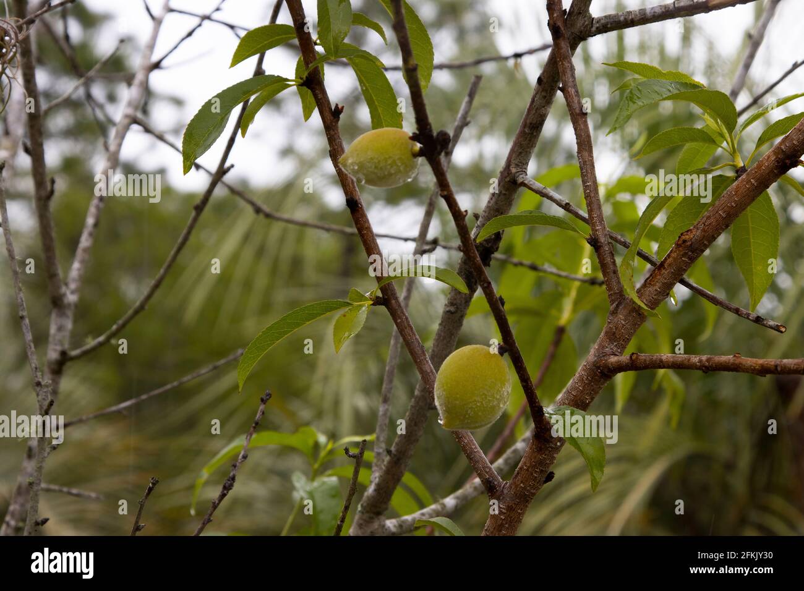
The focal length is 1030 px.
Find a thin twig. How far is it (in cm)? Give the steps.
Location: (651, 259)
Edges: (519, 177), (784, 331)
Apparent span = sqrt((784 - 519)^2 + (331 - 177)^2) = 306 px
True span: about 14.1 cm
Distance from the camera = focal length * true span / apparent span = 1030 * 14.1 / 306 = 47.5 cm
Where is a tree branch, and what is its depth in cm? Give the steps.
Location: (410, 285)
Edges: (372, 478), (475, 75)
Apparent span = sqrt((475 - 372)^2 + (478 - 75)^2) = 416 px
True span: about 24.6 cm
Distance from the camera = focal length * true span / apparent span = 1030 * 24.6 / 416 = 60.9 cm
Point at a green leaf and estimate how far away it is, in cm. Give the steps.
Location: (257, 441)
Edges: (196, 478), (313, 429)
Apparent span = sqrt((313 - 196)^2 + (478 - 429)^2) = 127 px
True span: about 8.0 cm
Distance from the camera = focal length * true span / apparent span = 1030 * 8.0 / 127 = 64.9 cm
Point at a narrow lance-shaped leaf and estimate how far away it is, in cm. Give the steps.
Location: (756, 245)
Edges: (752, 310), (763, 191)
Apparent span = sqrt((763 - 752)^2 + (310 - 191)^2) = 120 px
True span: about 5.9 cm
Distance from the camera = focal length * true span / apparent span = 1030 * 5.9 / 120 = 50.6 cm
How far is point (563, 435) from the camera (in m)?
0.428
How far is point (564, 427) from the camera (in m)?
0.429
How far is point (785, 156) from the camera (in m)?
0.422
